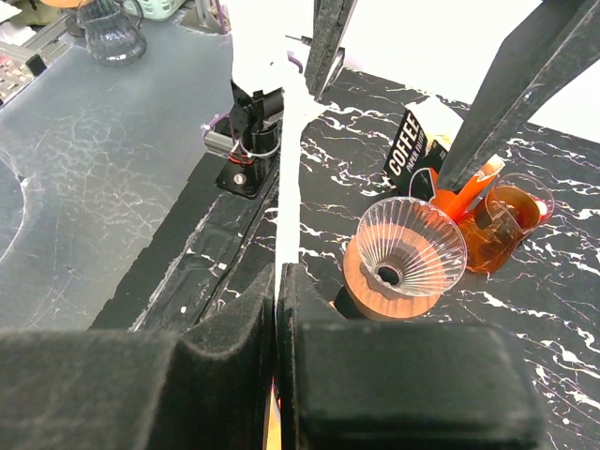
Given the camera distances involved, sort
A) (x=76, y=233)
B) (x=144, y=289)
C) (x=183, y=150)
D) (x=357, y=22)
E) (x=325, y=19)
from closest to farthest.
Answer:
(x=325, y=19)
(x=144, y=289)
(x=76, y=233)
(x=183, y=150)
(x=357, y=22)

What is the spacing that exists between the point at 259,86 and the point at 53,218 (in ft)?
1.168

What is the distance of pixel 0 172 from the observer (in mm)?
571

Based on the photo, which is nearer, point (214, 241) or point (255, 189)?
point (214, 241)

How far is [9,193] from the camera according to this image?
0.552 meters

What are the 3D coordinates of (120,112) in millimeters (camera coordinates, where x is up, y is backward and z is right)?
(205, -646, -318)

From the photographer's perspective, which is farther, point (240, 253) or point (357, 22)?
point (357, 22)

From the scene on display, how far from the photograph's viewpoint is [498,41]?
62.1 centimetres

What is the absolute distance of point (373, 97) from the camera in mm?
693

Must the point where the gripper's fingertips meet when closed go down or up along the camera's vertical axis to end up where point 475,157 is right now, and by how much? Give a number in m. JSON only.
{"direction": "up", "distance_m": 0.041}

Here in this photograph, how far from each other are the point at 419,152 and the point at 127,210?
0.429 metres

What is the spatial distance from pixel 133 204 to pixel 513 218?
0.511 m

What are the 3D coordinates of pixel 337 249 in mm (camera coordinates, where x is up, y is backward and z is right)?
(-31, -529, 52)

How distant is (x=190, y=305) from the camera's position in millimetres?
480

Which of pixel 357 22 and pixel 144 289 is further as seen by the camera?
pixel 357 22

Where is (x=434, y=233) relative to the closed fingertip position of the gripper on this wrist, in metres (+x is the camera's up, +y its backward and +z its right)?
(0.012, -0.200, 0.135)

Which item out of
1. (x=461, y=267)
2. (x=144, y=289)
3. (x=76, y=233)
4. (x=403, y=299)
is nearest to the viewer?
(x=461, y=267)

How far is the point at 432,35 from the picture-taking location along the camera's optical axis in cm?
65.5

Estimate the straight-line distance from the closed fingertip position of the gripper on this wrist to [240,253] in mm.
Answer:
379

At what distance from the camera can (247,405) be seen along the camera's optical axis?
0.230 ft

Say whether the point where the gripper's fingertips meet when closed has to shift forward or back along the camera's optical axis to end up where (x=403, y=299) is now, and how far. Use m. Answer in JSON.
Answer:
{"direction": "forward", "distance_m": 0.194}

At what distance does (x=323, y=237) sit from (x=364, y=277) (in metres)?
0.190

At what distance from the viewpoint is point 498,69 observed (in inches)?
5.29

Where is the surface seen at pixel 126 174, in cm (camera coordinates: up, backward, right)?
(8.4, -57.7, -27.4)

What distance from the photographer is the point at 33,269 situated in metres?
0.492

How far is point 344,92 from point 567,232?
443 mm

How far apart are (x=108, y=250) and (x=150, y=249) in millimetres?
58
